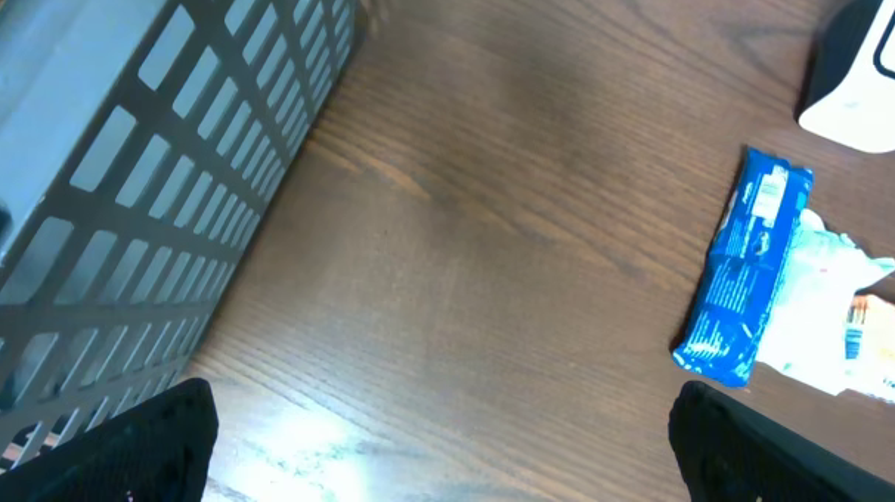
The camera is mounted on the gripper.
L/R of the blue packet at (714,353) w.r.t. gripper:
right
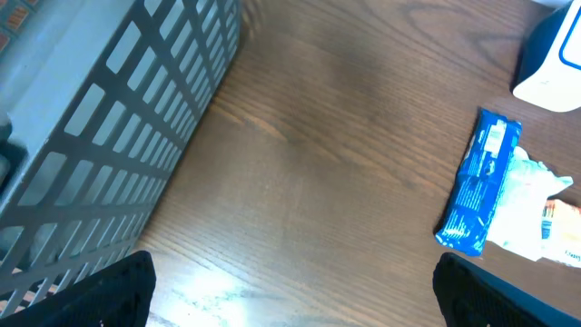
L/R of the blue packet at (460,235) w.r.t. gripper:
right
